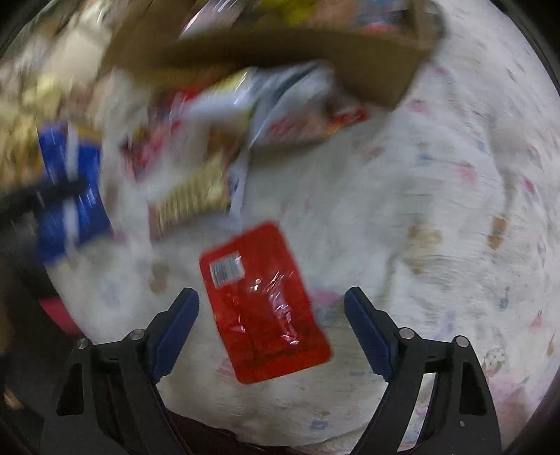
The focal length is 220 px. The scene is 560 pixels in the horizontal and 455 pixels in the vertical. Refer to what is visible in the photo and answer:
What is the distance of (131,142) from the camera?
0.181 metres

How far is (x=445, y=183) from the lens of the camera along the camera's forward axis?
107mm

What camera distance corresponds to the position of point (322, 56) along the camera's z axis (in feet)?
0.301

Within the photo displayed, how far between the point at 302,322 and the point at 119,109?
31.2cm

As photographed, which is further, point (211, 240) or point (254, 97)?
point (211, 240)

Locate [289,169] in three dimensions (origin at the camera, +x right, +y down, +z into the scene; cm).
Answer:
(1.2, -4.3, 14.1)

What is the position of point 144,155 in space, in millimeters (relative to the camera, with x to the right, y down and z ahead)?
(-123, -75, 174)

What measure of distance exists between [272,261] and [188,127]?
14.1 cm

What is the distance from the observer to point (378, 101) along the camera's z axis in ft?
0.414

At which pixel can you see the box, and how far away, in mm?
(298,53), 94 mm

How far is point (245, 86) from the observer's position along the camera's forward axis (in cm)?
9.1

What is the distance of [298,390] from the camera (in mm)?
102

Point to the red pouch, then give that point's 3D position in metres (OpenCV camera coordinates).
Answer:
[264, 305], at (-0.004, 0.044, 0.127)

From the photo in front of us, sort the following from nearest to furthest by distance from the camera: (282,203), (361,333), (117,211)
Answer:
(361,333)
(282,203)
(117,211)

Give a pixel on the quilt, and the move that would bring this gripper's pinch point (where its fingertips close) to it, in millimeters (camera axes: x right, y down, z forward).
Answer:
(420, 210), offset (92, -51, -18)

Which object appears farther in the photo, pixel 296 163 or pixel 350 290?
pixel 296 163

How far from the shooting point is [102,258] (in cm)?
17.1

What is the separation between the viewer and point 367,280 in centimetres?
11.6

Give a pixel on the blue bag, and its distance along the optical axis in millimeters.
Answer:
(89, 217), 108 millimeters

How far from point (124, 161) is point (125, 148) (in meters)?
0.016

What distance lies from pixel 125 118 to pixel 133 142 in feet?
0.158
